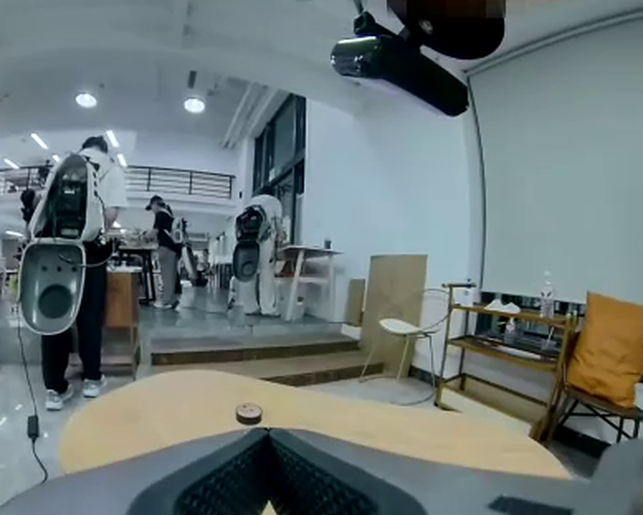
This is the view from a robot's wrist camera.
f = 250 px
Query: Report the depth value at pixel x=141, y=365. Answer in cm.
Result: Estimated at 131.9 cm.
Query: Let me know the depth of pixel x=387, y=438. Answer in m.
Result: That's 0.410 m.
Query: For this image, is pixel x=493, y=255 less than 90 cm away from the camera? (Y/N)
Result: N.
